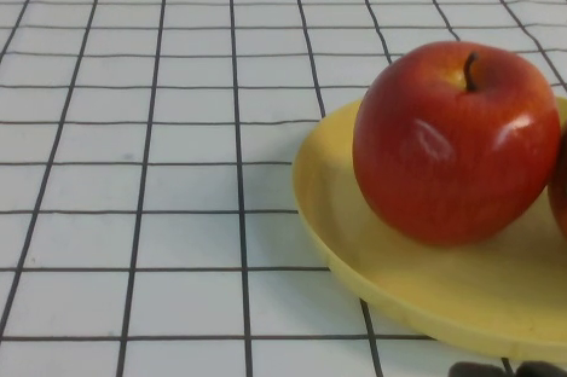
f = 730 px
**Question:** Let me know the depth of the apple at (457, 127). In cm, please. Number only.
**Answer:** 26.6

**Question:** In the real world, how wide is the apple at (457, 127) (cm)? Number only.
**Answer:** 7.7

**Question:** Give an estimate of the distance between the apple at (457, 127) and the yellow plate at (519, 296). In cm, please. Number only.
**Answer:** 7.6

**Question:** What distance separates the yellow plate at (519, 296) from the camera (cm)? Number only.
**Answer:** 29.4

